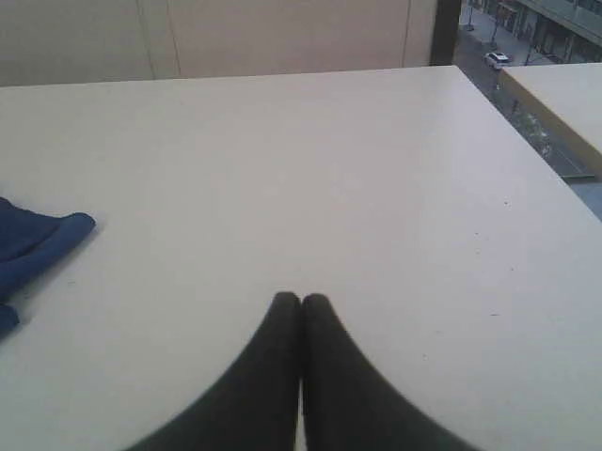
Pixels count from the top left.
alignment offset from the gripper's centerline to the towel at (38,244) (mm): 209 left and 90 down
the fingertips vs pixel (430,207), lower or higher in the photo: lower
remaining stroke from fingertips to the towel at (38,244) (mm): 245
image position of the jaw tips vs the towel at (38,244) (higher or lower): lower
